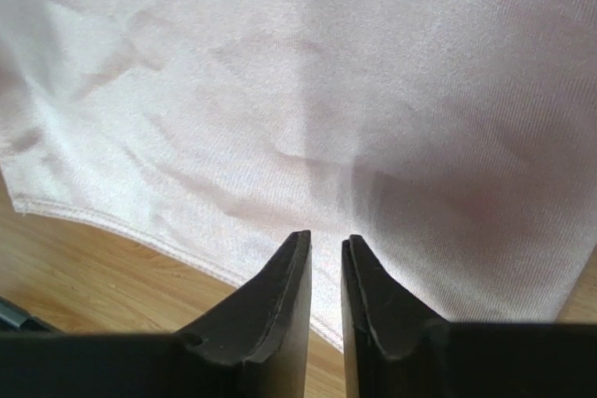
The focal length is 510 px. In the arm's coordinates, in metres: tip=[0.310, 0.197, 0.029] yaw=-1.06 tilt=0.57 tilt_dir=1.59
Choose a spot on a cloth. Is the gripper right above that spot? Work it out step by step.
Cloth: at (382, 70)
Where the gripper would land: (347, 213)
Error right in the picture ≈ 0.010 m
Error up in the picture ≈ 0.051 m
Picture right, in the arm's axes = (cos(yaw), sin(yaw)) = (cos(-1.06), sin(-1.06)) = (0.489, -0.872)
Picture up, in the arm's axes = (-sin(yaw), cos(yaw)) = (0.872, 0.489)
Move = error right * picture right + error up * picture up = 0.010 * (0.489, -0.872) + 0.051 * (0.872, 0.489) = (0.049, 0.016) m
New position = tip + move = (0.310, 0.197) + (0.049, 0.016) = (0.359, 0.213) m
Distance to move = sqrt(0.049^2 + 0.016^2) = 0.052 m
Lined up (within 0.02 m)? 0.052 >= 0.02, so no
